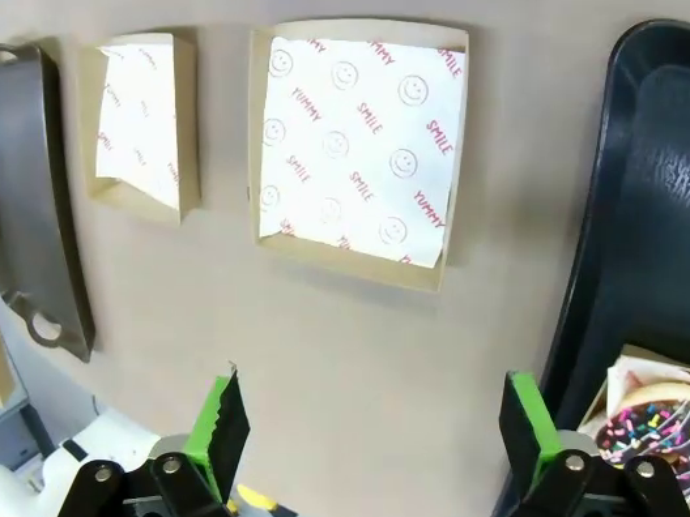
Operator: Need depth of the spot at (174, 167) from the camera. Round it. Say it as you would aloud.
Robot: thirty-six centimetres
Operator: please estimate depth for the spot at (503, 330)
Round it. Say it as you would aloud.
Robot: twenty-eight centimetres
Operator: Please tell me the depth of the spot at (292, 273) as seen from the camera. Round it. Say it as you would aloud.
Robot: thirty-five centimetres
